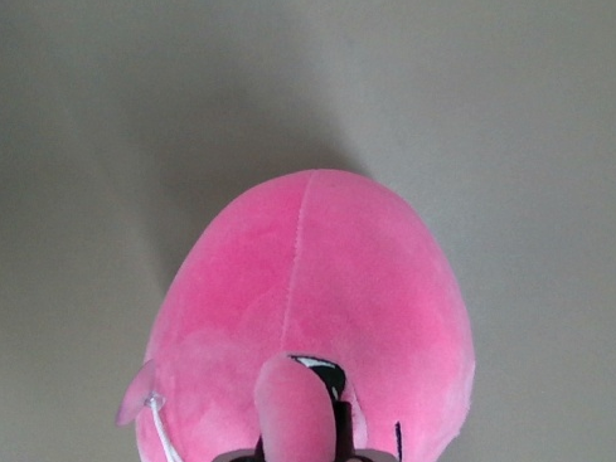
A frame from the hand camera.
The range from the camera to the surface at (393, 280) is 194 millimetres.
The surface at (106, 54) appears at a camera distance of 338 millimetres.
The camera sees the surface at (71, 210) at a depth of 351 millimetres.
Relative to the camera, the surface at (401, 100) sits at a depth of 329 millimetres.
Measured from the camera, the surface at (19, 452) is 375 millimetres away.
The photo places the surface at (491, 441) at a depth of 352 millimetres.
